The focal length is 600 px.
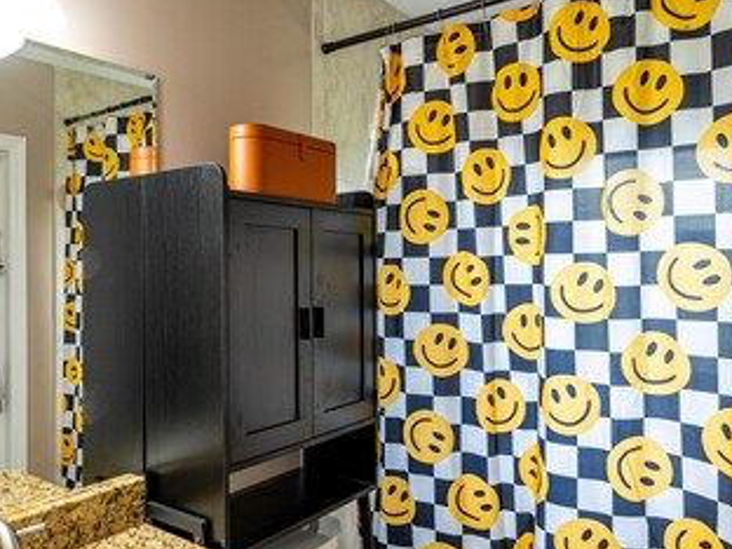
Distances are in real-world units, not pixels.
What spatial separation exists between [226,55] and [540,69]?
34.1 inches

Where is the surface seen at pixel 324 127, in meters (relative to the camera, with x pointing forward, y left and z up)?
(2.08, 0.16, 0.50)

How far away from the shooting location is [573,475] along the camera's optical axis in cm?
170

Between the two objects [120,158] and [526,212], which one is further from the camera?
[526,212]

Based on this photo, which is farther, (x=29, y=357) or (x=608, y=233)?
(x=608, y=233)

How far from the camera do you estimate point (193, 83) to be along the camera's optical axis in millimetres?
1558

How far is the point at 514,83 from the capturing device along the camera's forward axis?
1781 mm

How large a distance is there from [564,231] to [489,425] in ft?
1.93

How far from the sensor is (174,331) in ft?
4.10

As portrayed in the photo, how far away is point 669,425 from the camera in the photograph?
1603 mm

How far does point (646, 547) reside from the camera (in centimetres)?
163

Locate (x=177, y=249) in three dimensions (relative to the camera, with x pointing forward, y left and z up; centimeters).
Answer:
(125, 42, 5)

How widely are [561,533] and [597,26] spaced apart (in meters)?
1.33

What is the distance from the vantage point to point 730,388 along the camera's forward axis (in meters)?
1.55

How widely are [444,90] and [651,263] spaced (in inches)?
29.2

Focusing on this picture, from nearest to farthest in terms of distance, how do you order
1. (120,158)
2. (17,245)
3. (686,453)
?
(17,245)
(120,158)
(686,453)

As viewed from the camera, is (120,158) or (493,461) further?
(493,461)

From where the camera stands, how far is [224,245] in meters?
1.20

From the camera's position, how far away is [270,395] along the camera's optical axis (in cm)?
134

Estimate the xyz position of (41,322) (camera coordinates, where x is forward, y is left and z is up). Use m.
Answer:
(1.14, 0.67, -0.10)

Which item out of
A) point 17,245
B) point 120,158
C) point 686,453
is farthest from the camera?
point 686,453

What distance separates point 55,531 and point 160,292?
0.52m

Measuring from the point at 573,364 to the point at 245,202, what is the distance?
99 centimetres
